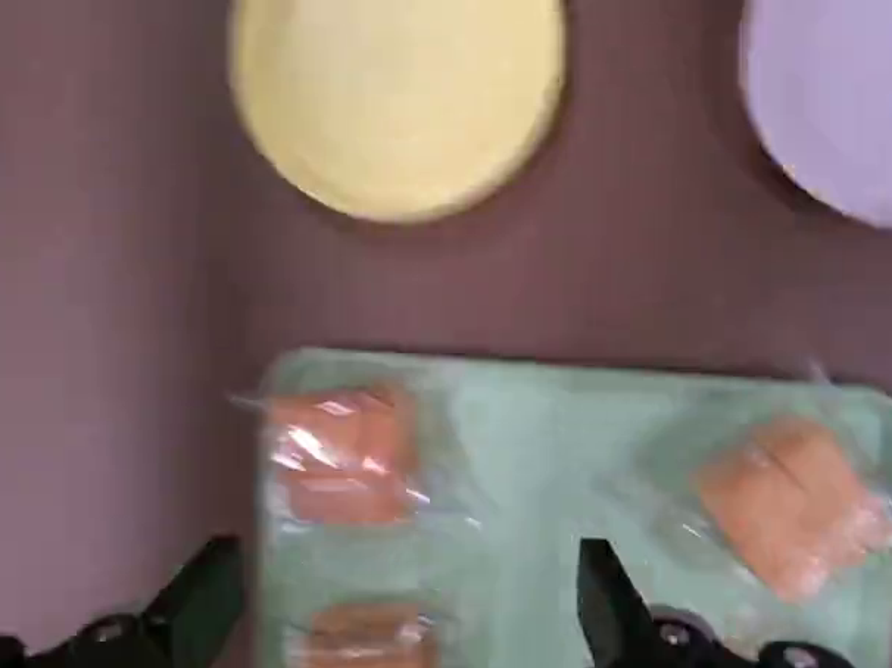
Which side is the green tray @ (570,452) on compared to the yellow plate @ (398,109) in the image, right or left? right
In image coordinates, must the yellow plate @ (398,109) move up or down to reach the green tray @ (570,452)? down
